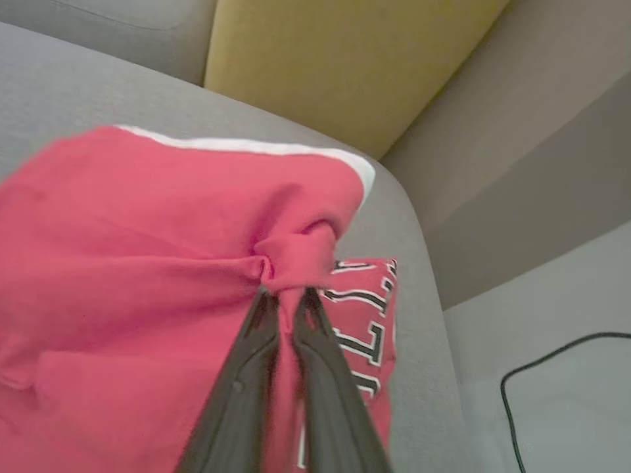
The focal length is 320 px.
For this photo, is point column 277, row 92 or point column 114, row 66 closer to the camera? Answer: Point column 114, row 66.
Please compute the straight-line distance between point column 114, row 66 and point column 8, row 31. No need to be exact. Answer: 97 mm.
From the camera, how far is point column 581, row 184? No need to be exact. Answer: 396 mm.
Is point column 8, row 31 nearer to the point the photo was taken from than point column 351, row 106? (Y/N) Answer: Y.
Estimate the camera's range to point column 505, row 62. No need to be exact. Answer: 405 mm.
